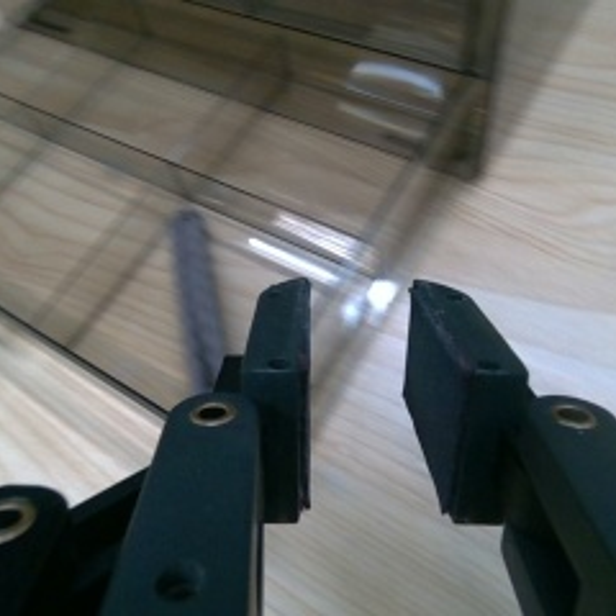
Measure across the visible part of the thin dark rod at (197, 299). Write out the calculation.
Actual span: about 1.3 cm
Endpoints: (177, 303), (220, 296)
Apparent span = sqrt((220 - 177)^2 + (303 - 296)^2) = 44 px
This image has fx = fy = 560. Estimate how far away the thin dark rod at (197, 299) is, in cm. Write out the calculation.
Distance from the camera = focal length * actual span / apparent span = 560 * 1.3 / 44 = 16.5 cm
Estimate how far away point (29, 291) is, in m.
0.182
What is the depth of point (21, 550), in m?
0.052
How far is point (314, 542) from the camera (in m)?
0.133
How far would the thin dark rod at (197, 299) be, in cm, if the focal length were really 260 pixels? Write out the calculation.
Distance from the camera = focal length * actual span / apparent span = 260 * 1.3 / 44 = 7.7 cm
